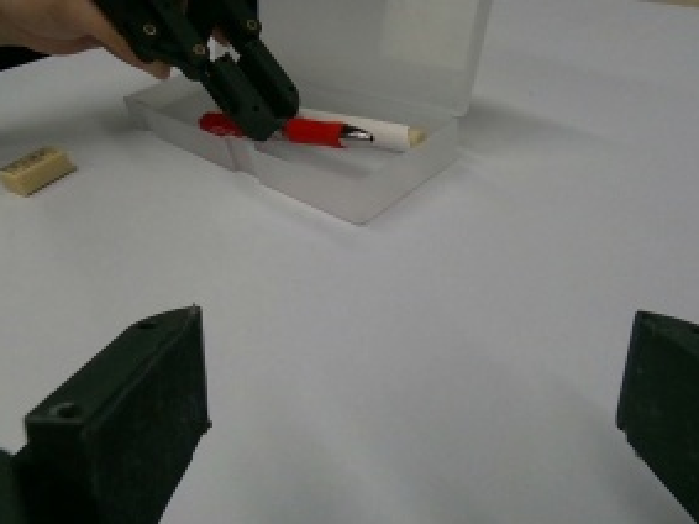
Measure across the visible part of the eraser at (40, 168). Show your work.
Real size ≈ 3.5 cm
Edge pixels: (6, 185), (66, 156)
Apparent size = √((66 − 6)² + (185 − 156)²) = 67 px
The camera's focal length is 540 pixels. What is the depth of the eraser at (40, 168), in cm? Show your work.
Depth = focal length × real size ÷ apparent size = 540 × 3.5 ÷ 67 = 28.2 cm
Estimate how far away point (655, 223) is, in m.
0.200
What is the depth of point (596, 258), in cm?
19.1
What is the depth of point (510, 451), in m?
0.140
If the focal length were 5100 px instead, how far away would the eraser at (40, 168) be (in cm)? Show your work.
Depth = focal length × real size ÷ apparent size = 5100 × 3.5 ÷ 67 = 266.4 cm
